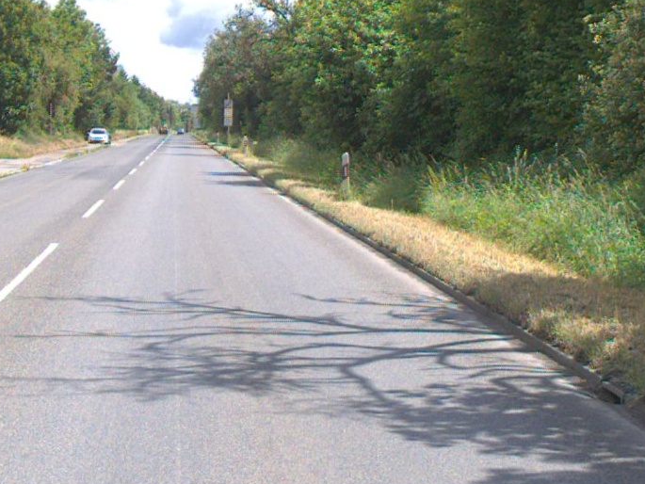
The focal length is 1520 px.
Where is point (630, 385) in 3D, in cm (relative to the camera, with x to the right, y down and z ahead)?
(183, 81, 935)

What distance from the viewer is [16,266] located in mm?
16843

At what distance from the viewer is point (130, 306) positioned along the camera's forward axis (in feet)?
43.5

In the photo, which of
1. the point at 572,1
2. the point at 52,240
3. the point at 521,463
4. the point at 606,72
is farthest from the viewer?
the point at 572,1

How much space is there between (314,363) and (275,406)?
1.66 metres

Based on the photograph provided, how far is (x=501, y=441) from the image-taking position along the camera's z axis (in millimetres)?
7902

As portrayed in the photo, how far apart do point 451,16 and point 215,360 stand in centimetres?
2638

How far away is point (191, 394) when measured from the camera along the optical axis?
8955 mm

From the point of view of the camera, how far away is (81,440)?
7730 mm

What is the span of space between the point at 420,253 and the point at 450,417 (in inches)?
352

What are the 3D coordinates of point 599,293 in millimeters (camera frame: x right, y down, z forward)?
(2464, 429, 13875)

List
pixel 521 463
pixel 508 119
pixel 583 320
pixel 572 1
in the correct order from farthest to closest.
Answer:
1. pixel 508 119
2. pixel 572 1
3. pixel 583 320
4. pixel 521 463

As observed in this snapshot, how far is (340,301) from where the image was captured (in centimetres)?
1412

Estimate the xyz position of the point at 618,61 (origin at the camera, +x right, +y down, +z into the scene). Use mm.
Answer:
(4765, -2780, 24813)

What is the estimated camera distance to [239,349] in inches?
423

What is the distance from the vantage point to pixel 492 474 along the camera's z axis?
720cm

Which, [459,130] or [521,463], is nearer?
[521,463]

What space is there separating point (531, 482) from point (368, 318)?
6.01 metres

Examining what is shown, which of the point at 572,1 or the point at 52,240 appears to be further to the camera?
the point at 572,1

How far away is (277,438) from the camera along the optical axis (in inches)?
303

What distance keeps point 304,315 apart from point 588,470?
233 inches

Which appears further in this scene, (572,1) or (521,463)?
(572,1)

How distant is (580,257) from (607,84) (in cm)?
914
